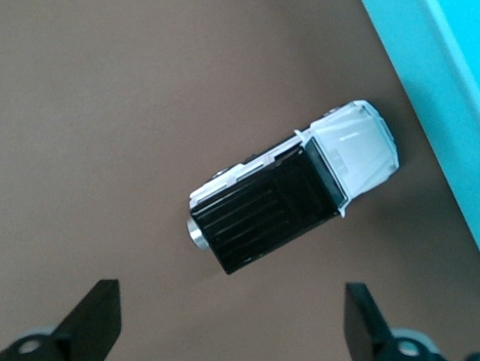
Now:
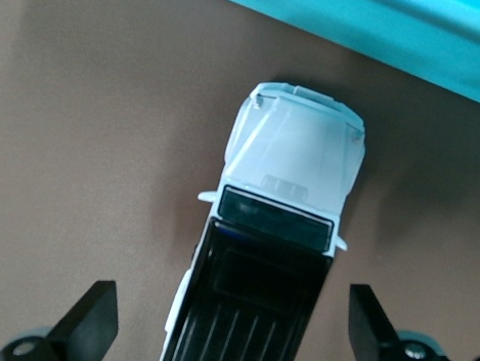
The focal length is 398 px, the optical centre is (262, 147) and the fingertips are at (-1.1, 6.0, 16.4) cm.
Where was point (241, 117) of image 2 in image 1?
[344, 110]
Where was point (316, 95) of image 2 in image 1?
[388, 131]
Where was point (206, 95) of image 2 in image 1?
[325, 81]
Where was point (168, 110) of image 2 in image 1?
[299, 71]
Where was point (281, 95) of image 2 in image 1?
[374, 117]
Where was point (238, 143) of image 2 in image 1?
[333, 122]
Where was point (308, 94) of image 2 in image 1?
[385, 127]
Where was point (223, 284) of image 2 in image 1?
[279, 182]
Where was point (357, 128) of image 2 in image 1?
[395, 164]
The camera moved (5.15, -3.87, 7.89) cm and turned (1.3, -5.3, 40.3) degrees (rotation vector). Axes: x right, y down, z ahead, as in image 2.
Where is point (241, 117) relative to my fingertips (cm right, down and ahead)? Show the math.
In image 1: (344, 110)
Lens distortion: small
Corrected for the turn = (344, 110) rotated by (-1.3, 5.3, -40.3) degrees = (338, 60)
Parallax in x = 338 - 241 = 97 px
Pixels from centre = 338 - 262 = 76 px
Depth = (focal length * move right - pixels from centre * move ahead) / parallax = (398 * 5.15 - 76 * 7.89) / 97 = (2049.7 - 599.64) / 97 = 1450.06 / 97 = 14.9 cm
Right of the camera = (x - centre x) * depth / focal length = (241 - 262) * 14.9 / 398 = -0.8 cm
Down from the camera = (y - centre y) * depth / focal length = (117 - 147) * 14.9 / 398 = -1.1 cm
Offset = (right, down, depth) - fingertips = (-0.8, -1.1, 14.9) - (-1.1, 6.0, 16.4) = (0.3, -7.1, -1.5) cm
Is that point where the fingertips would close? no
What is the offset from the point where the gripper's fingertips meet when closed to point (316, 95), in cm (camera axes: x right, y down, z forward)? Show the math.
In image 1: (388, 131)
Lens distortion: small
Corrected for the turn = (388, 131) rotated by (-1.3, 5.3, -40.3) degrees = (387, 46)
Parallax in x = 387 - 316 = 71 px
Pixels from centre = 387 - 262 = 125 px
Depth = (focal length * move right - pixels from centre * move ahead) / parallax = (398 * 5.15 - 125 * 7.89) / 71 = (2049.7 - 986.25) / 71 = 1063.45 / 71 = 15.0 cm
Right of the camera = (x - centre x) * depth / focal length = (316 - 262) * 15.0 / 398 = 2.0 cm
Down from the camera = (y - centre y) * depth / focal length = (95 - 147) * 15.0 / 398 = -2.0 cm
Offset = (right, down, depth) - fingertips = (2.0, -2.0, 15.0) - (-1.1, 6.0, 16.4) = (3.1, -8.0, -1.4) cm
Is that point where the fingertips would close? no
